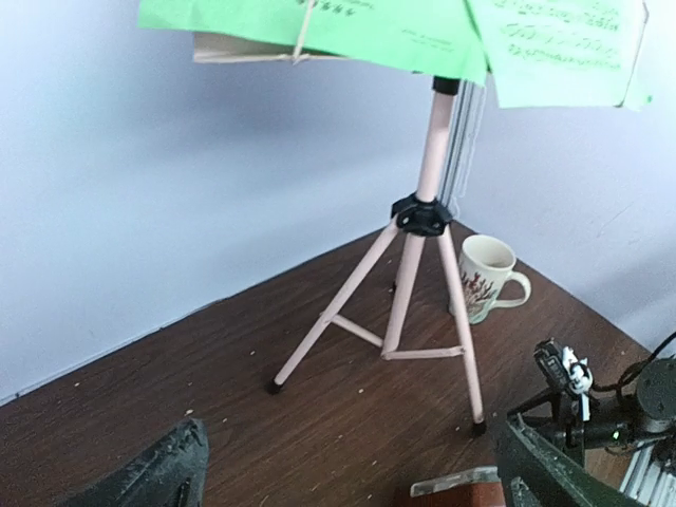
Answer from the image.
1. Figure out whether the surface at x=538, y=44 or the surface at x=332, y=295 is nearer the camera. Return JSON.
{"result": "surface at x=538, y=44"}
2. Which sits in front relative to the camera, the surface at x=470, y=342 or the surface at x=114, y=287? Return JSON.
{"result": "surface at x=470, y=342"}
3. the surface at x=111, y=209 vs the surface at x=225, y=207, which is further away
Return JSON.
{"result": "surface at x=225, y=207"}
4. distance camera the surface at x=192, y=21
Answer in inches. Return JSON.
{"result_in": 5.8}
